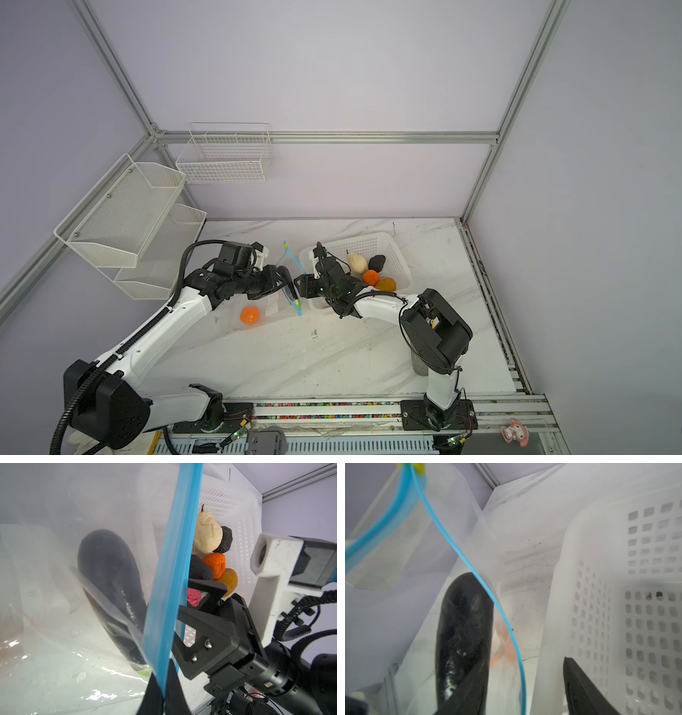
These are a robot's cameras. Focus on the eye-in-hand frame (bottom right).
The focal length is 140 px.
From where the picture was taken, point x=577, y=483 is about 292 mm away.
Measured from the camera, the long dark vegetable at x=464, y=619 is 115 mm away.
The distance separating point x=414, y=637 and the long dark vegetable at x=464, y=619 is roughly 490 mm.
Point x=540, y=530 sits 311 mm from the camera.
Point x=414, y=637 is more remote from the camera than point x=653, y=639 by 354 mm.
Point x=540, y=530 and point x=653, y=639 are 259 mm apart.
